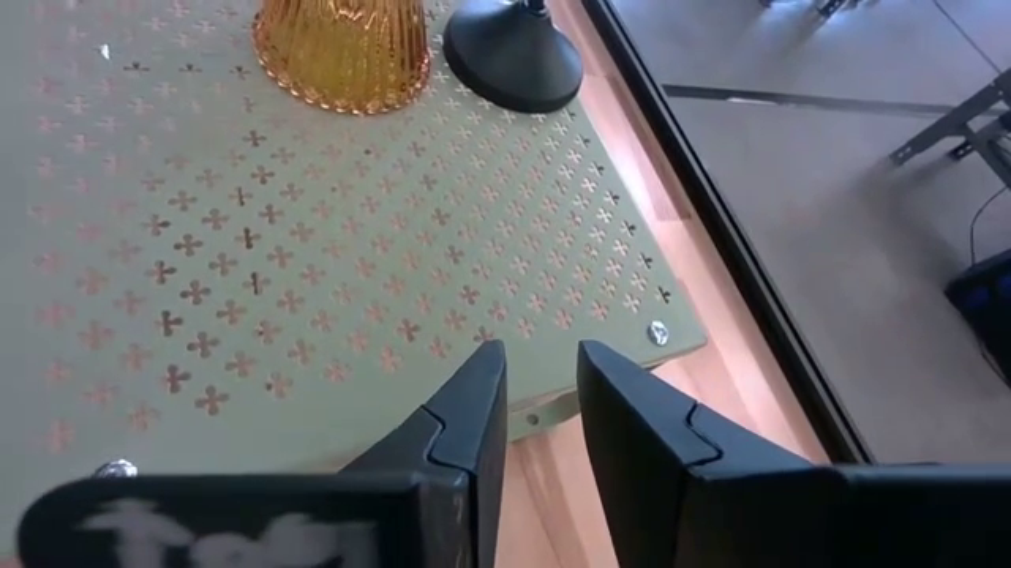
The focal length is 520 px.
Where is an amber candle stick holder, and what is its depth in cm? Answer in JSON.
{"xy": [342, 48], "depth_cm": 18.4}
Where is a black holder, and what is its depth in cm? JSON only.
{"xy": [514, 60], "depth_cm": 22.5}
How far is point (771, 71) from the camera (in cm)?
250.8
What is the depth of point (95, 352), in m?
0.130
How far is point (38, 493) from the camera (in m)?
0.114
